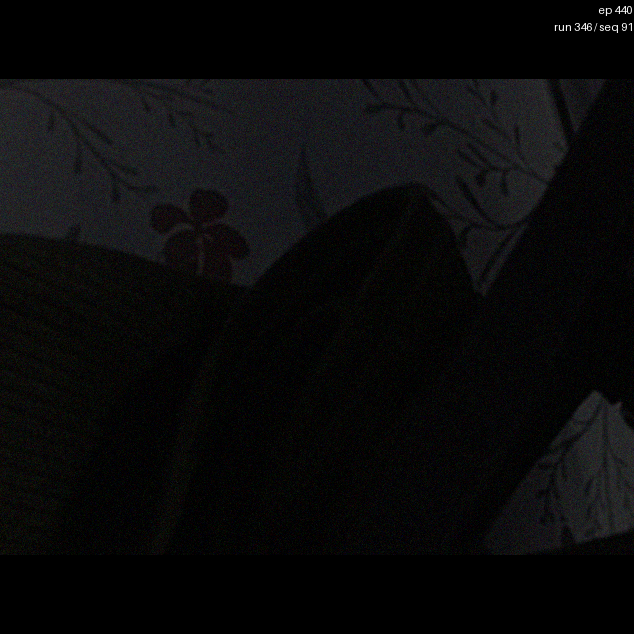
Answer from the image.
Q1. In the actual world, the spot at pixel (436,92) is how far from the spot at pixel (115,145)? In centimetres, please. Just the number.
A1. 9.6

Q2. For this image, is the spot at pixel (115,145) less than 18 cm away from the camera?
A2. yes

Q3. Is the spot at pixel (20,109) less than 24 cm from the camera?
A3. yes

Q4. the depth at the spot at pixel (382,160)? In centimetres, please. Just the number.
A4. 17.0

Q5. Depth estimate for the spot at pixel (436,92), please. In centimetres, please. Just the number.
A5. 19.6

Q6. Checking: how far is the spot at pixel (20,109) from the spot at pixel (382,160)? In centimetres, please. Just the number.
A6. 7.8

